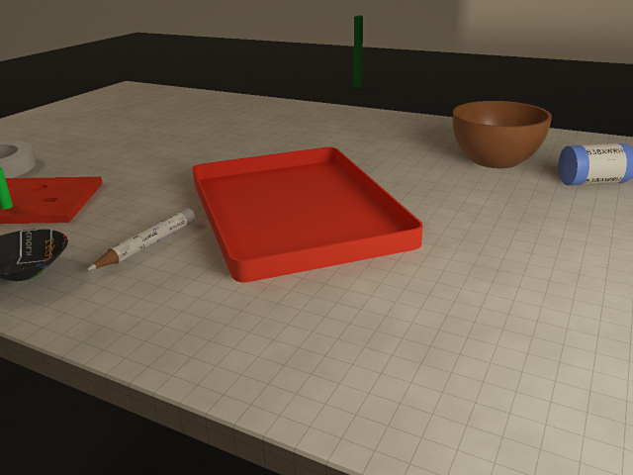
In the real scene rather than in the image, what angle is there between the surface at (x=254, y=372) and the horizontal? 0°
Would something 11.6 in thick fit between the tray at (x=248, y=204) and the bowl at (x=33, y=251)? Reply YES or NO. NO
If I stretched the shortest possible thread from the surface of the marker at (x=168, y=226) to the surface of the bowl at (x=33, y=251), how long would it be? 1.1 in
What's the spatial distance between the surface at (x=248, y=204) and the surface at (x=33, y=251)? 9.5 in
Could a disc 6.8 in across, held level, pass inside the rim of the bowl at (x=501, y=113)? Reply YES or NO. NO
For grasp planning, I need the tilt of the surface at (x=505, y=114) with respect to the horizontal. 82°
